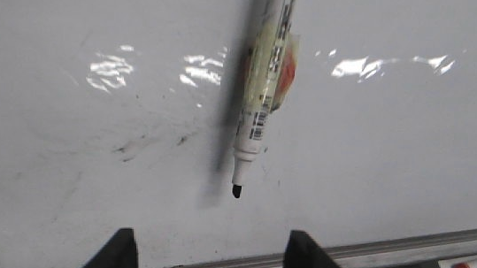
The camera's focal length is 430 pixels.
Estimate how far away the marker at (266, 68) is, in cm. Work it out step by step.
Physical size ≈ 1.5 cm
Opposite edges: (250, 64), (280, 72)
Size in pixels = √((280 − 250)² + (72 − 64)²) = 31 px
Depth = focal length × physical size / size in pixels = 430 × 1.5 / 31 = 20.8 cm
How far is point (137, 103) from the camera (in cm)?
21.9
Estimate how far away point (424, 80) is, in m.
0.279
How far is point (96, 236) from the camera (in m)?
0.225
